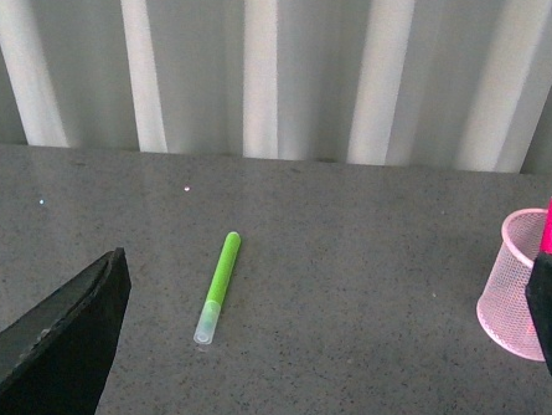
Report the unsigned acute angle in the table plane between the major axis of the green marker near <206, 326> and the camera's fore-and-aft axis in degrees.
7 deg
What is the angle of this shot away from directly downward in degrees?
54 deg
